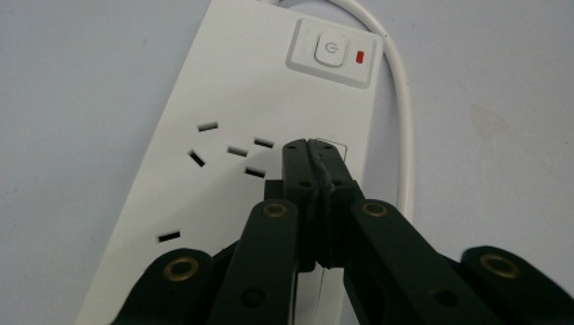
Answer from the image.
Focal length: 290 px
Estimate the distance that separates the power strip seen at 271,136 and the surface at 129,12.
0.114 m

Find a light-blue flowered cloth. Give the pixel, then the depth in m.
No light-blue flowered cloth in view, so I can't say.

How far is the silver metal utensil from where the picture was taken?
I can't answer that: there isn't a silver metal utensil in the photo.

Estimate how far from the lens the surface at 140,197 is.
0.108 m

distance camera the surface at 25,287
0.117 m

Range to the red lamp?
0.134 m

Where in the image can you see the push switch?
330,52

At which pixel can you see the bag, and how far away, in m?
I don't see any bag in this image.

